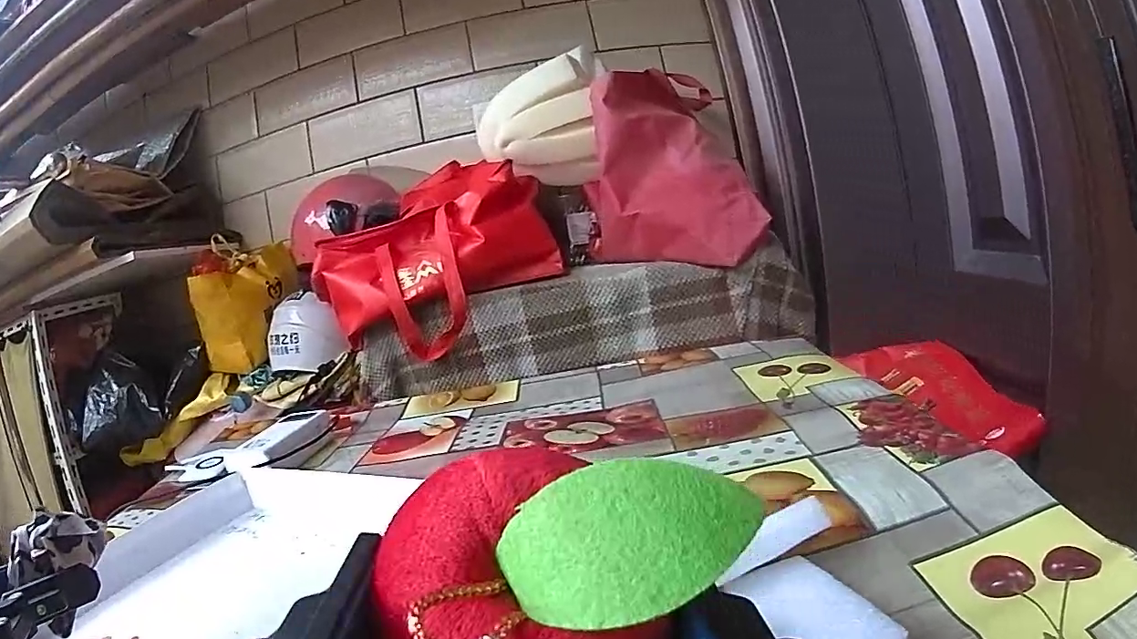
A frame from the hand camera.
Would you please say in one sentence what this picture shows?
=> It shows a cluttered indoor corner with a fruit-patterned table in front and several bags piled up behind it.
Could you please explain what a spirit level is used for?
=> A spirit level is used to check whether a surface is perfectly horizontal or vertical.
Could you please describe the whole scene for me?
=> A table covered with a fruit-patterned cloth holds a red fuzzy object with a green leaf shape, next to an open white box. Behind it, red bags and a red helmet rest near a tiled wall, with a yellow bag and a white helmet-like object to the left. A dark door stands on the right.
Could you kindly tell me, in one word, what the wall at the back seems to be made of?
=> Tile
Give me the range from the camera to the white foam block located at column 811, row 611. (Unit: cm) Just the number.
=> 21
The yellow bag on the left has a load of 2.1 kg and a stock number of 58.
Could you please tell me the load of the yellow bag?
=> It is 2.1 kg.
